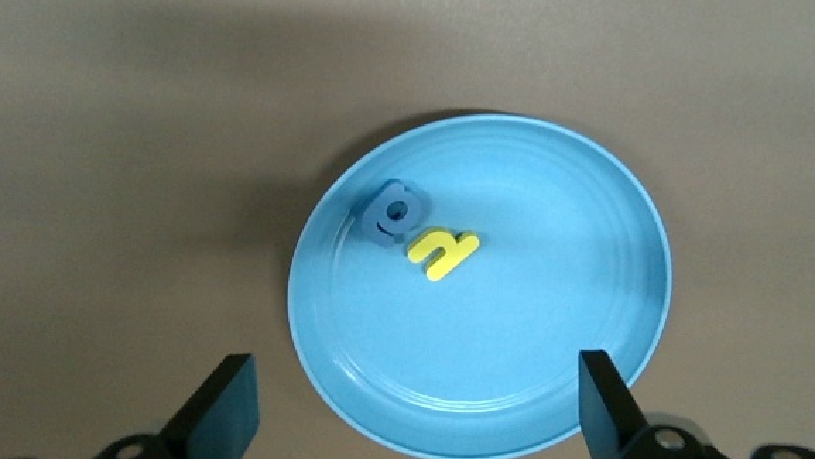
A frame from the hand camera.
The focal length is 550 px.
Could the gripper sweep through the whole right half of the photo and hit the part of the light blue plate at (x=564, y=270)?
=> Yes
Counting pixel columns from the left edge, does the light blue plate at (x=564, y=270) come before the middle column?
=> No
